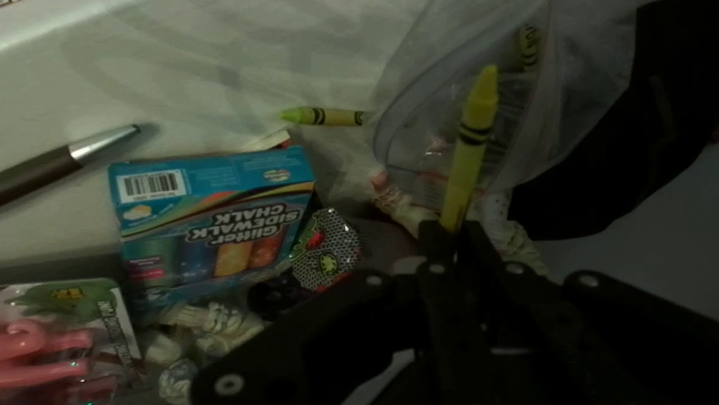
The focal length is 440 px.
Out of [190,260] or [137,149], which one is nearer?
[137,149]

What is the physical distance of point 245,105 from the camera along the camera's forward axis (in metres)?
0.20

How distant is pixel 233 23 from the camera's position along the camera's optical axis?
0.17 metres

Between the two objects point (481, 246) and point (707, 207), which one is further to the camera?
point (707, 207)

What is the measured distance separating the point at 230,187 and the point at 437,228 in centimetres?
9.5

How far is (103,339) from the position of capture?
0.23m

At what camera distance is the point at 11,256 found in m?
0.20

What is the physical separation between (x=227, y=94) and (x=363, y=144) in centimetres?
9.8

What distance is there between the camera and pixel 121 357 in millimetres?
259

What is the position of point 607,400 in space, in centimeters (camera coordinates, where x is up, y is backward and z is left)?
(-3.2, -7.1, -4.0)

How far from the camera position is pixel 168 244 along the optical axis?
206mm

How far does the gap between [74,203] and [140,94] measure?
6.1 cm

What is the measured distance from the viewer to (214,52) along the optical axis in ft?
0.57

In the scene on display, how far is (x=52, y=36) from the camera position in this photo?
0.464 feet

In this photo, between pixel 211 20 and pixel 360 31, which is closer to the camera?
pixel 211 20

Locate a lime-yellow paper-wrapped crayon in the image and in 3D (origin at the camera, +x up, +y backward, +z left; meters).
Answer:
[326, 115], at (0.044, -0.225, 0.017)

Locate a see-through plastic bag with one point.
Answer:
(536,120)

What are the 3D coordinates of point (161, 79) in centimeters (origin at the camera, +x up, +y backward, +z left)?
(4.7, -17.0, 7.5)

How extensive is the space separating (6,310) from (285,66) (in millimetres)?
158
